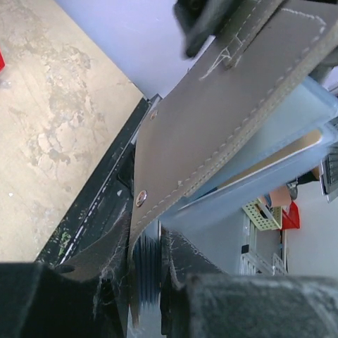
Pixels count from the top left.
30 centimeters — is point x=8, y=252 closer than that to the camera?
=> no
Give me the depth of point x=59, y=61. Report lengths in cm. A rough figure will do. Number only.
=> 67
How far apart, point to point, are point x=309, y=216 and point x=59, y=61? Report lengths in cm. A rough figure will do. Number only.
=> 338
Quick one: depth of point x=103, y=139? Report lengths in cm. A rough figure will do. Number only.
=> 67
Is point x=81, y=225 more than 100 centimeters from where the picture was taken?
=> no
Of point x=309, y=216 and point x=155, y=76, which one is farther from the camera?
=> point x=309, y=216
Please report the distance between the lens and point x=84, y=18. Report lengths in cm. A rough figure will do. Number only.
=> 80
